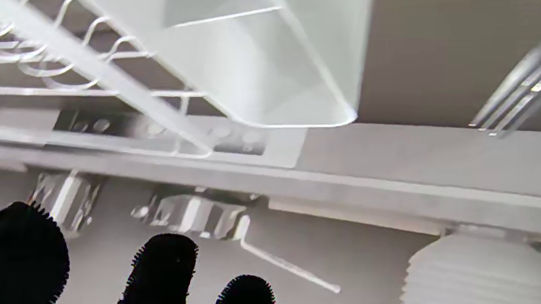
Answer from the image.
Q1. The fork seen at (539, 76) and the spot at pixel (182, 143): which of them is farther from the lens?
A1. The spot at pixel (182, 143).

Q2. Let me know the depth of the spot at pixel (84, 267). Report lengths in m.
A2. Approximately 0.508 meters.

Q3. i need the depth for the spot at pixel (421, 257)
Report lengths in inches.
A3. Approximately 15.8 inches.

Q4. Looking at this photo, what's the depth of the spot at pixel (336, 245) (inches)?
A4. Approximately 16.9 inches.

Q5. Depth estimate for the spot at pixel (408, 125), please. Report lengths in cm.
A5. Approximately 46.6 centimeters.

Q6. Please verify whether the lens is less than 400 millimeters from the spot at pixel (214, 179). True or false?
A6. False.

